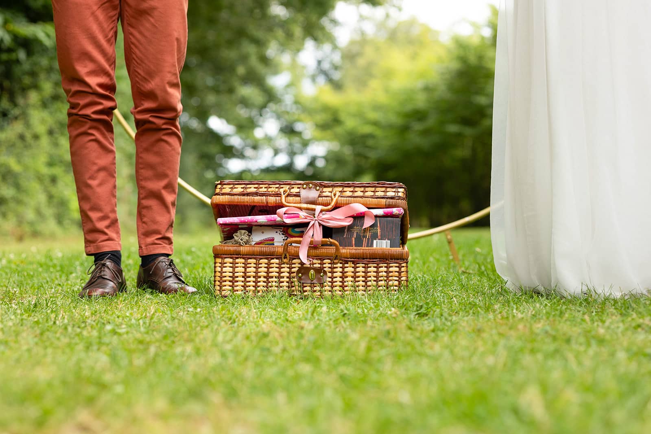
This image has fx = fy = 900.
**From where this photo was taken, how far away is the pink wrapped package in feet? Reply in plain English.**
That's 6.8 feet.

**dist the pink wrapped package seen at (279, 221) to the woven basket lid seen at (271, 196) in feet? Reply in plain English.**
~0.2 feet

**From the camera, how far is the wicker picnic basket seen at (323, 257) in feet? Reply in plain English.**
The depth is 6.8 feet.

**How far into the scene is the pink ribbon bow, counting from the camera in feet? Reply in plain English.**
Roughly 6.7 feet from the viewpoint.

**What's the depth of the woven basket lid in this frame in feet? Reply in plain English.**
6.8 feet.

